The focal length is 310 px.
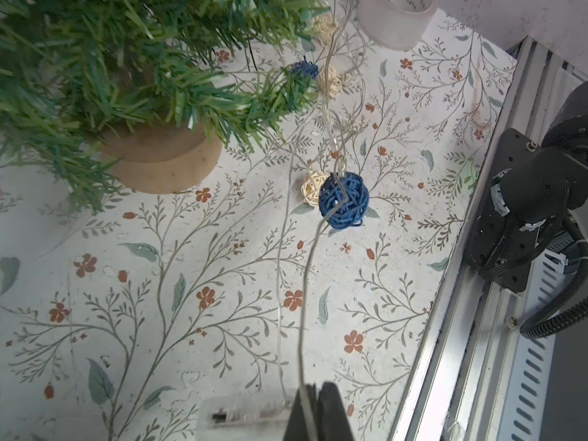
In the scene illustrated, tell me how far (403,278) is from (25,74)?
29.5 cm

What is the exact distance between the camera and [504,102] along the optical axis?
1.339ft

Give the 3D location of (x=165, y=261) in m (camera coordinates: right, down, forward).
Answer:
(-0.105, 0.033, 0.269)

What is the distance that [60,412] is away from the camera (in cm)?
22.5

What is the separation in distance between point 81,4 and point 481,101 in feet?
1.428

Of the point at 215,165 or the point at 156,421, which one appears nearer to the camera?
the point at 156,421

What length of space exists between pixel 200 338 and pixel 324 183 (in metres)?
0.165

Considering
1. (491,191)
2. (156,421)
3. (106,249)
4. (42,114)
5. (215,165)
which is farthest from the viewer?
(491,191)

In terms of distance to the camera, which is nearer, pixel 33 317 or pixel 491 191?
pixel 33 317

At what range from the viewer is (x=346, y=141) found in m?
0.340

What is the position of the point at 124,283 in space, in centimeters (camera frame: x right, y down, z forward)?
(-13.3, 4.7, 25.9)

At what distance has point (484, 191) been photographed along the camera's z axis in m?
0.342

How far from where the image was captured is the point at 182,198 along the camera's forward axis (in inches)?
11.42

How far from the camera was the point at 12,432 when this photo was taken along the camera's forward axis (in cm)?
21.9

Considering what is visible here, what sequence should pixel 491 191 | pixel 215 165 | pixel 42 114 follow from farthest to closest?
pixel 491 191
pixel 215 165
pixel 42 114

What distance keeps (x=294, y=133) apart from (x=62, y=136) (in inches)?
7.83

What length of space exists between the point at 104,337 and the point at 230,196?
0.463ft

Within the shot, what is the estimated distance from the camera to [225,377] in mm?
245

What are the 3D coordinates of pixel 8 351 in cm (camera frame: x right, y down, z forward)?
(-19.7, 8.6, 23.4)

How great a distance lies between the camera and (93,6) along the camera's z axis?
16.9cm

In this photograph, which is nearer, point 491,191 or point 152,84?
point 152,84

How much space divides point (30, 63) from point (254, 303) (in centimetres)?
19.5

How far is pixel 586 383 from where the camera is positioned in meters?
0.278
